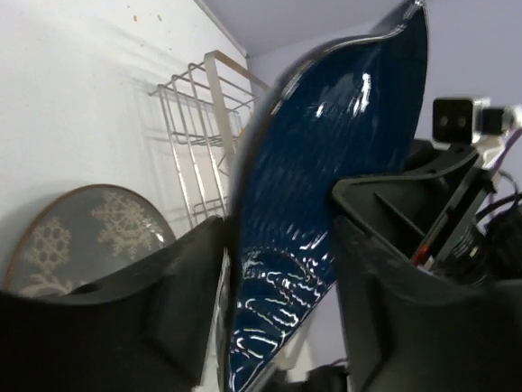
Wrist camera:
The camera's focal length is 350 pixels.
The left-right offset of the large grey deer plate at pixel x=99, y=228 with respect to the end effector is 167 mm left.
Along the gripper's pointing direction, the large grey deer plate lies ahead of the fingertips by 85 mm.
